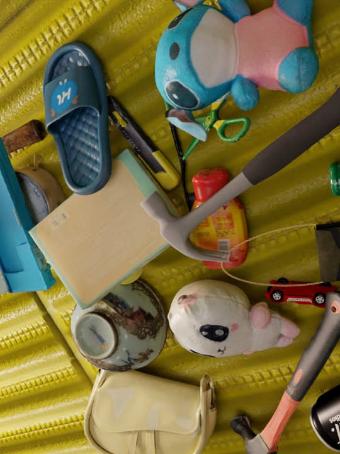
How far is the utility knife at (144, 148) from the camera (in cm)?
80.9
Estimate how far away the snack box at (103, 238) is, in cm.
82.3
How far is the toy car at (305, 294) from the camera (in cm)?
76.8
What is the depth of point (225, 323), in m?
0.759
